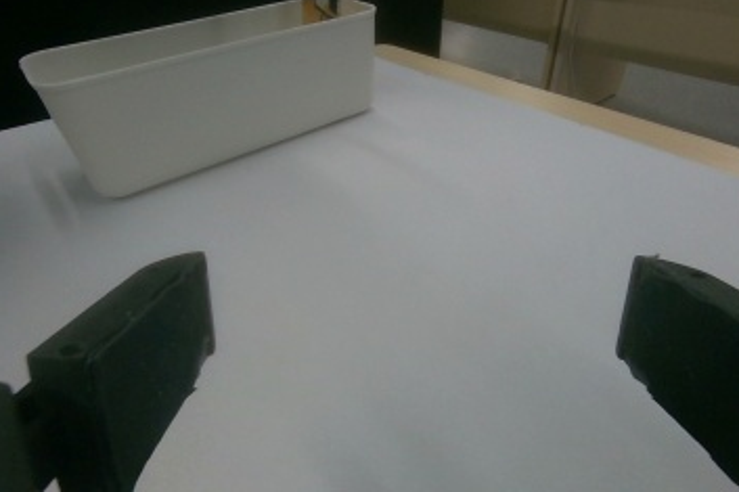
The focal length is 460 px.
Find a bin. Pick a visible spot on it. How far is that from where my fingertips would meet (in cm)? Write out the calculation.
Where the fingertips would meet: pixel (407, 267), depth ≈ 11.2 cm
Bin: pixel (212, 88), depth ≈ 34.7 cm
Forward = object depth - fingertip depth = 34.7 - 11.2 = 23.5 cm
Right of the fingertips ≈ -13.1 cm
Down from the fingertips ≈ -12.3 cm
Distance = sqrt(forward^2 + right^2 + down^2) = sqrt(23.5^2 + (-13.1)^2 + (-12.3)^2) = 29.6 cm
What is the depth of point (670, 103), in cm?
203.3
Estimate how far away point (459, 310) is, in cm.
25.0
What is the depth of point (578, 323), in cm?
23.9
